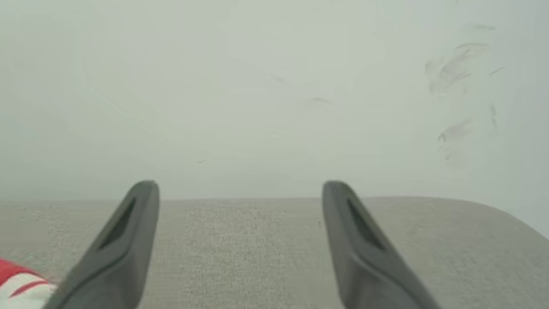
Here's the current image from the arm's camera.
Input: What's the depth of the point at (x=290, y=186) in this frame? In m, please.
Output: 0.624 m, roughly.
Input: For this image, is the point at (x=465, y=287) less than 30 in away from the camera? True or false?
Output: true
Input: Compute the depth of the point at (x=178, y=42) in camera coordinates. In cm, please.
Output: It's 53.1 cm away.
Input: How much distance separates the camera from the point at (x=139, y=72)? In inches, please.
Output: The camera is 21.2 in from the point at (x=139, y=72).
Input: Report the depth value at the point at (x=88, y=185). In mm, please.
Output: The point at (x=88, y=185) sits about 588 mm away.
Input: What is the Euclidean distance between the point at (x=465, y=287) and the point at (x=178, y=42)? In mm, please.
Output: Close to 419 mm.
